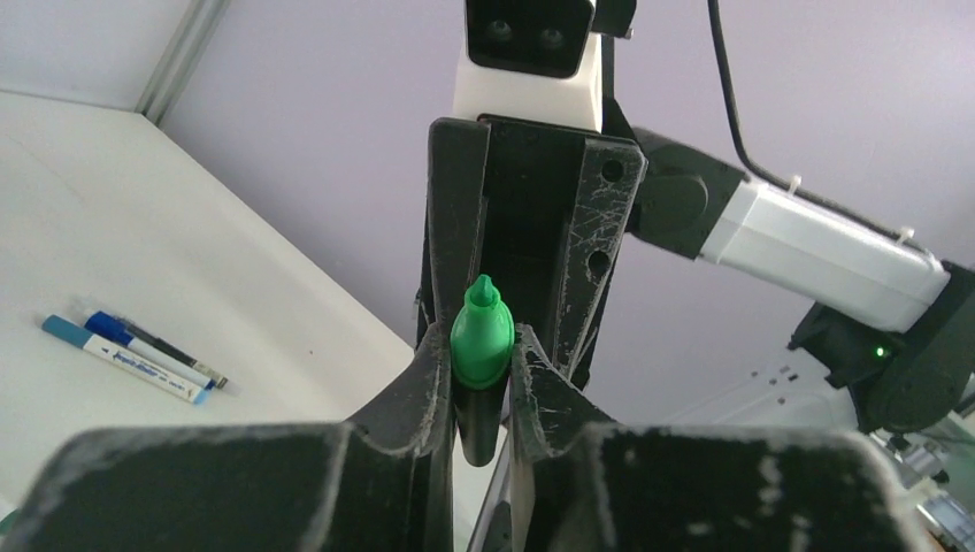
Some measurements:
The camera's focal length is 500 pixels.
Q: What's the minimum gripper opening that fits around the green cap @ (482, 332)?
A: 0.015 m.
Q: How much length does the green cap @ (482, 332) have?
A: 0.025 m.
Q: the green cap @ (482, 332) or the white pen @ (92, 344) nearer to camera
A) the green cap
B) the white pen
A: A) the green cap
